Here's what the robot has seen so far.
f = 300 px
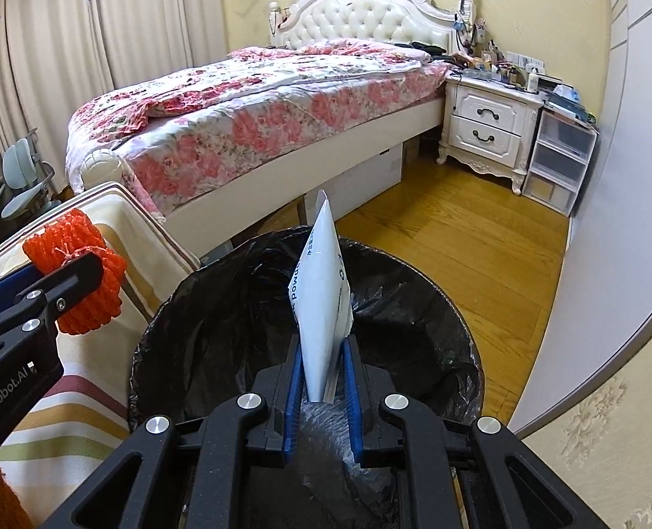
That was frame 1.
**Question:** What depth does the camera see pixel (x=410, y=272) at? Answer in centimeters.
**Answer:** 25.6 cm

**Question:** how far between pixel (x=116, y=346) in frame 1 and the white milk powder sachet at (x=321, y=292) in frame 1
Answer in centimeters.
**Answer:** 18.8 cm

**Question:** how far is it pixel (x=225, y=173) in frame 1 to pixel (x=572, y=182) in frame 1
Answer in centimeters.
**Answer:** 160.5 cm

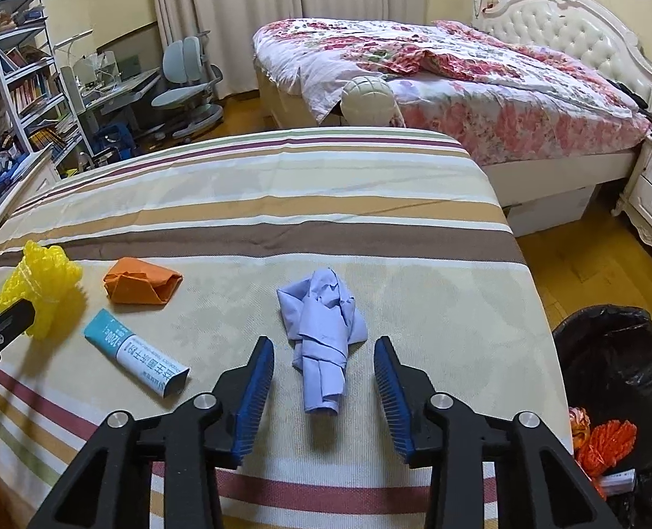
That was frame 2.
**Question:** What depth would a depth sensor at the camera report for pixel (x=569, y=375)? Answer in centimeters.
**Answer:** 23.3 cm

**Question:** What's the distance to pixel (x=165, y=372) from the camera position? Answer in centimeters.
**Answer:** 11.8 cm

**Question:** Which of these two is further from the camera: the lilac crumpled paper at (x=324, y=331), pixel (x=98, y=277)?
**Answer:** Pixel (x=98, y=277)

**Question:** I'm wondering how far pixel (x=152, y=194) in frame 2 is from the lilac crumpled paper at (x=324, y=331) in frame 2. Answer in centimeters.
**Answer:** 23.4 cm

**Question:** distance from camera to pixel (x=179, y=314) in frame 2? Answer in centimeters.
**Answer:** 15.5 cm

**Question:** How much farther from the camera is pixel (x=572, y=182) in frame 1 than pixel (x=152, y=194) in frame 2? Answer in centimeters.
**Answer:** 87.3 cm

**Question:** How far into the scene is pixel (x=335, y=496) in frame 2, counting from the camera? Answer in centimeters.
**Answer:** 9.2 cm

